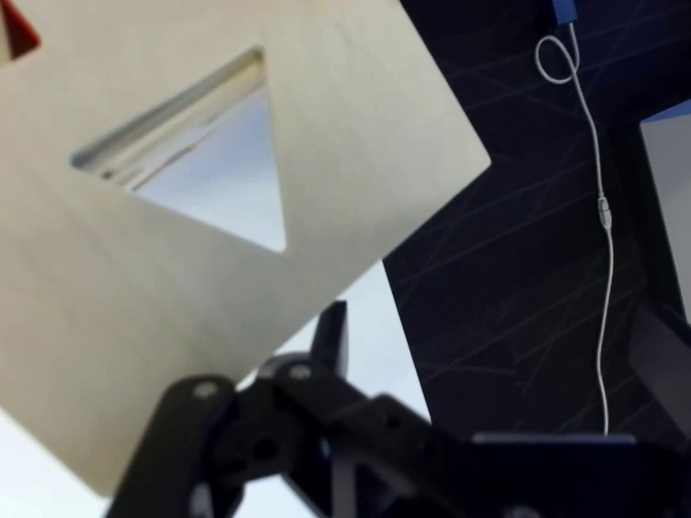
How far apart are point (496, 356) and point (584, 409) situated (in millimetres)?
320

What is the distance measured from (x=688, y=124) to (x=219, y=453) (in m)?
1.323

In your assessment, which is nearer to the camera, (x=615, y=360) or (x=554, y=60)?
(x=554, y=60)

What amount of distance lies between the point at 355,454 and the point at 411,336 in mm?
1035

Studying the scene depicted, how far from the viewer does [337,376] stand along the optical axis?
0.115 metres

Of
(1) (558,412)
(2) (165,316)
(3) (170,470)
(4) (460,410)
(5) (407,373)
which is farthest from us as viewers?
(1) (558,412)

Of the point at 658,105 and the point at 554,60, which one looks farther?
the point at 658,105

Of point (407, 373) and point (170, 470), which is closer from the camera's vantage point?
point (170, 470)

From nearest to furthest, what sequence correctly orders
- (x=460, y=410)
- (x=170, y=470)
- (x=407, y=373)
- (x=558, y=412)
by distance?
(x=170, y=470) < (x=407, y=373) < (x=460, y=410) < (x=558, y=412)

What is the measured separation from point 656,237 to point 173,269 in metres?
1.427

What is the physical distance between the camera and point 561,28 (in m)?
1.220

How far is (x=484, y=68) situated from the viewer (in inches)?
45.14

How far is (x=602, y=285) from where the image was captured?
129.8 centimetres

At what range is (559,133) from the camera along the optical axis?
1232 mm

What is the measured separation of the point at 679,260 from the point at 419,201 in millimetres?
1370

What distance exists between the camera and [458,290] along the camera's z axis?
114.3cm

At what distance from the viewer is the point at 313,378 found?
11.4 cm

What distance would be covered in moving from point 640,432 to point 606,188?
670mm

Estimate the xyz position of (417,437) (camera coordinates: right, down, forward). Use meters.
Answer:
(0.012, 0.030, 0.087)

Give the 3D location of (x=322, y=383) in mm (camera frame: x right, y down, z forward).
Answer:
(-5, 26, 112)

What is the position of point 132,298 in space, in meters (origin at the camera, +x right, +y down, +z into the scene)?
(-0.046, 0.009, 0.121)

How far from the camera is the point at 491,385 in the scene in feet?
3.895

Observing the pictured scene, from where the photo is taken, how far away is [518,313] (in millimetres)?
1207
